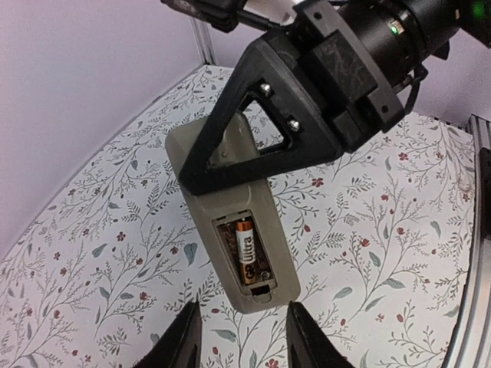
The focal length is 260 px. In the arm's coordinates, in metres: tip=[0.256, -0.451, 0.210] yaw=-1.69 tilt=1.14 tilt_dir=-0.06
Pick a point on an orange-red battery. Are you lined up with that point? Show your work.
Orange-red battery: pixel (244, 226)
Spot straight below the gripper: (271, 347)
Offset right in the image ≈ -0.004 m
Offset up in the image ≈ 0.057 m
Image right, in the arm's axes = (cos(yaw), sin(yaw)) = (cos(-1.69), sin(-1.69)) = (-0.119, -0.993)
Image up, in the arm's axes = (-sin(yaw), cos(yaw)) = (0.993, -0.119)
Move = offset right × image right + offset up × image up = -0.004 × (-0.119, -0.993) + 0.057 × (0.993, -0.119) = (0.057, -0.003) m
New position = tip + move = (0.256, -0.451) + (0.057, -0.003) = (0.313, -0.454) m
Length of the move = √(0.057² + (-0.003)²) = 0.057 m
Lined up (within 0.02 m)? 0.057 ≥ 0.02, so no
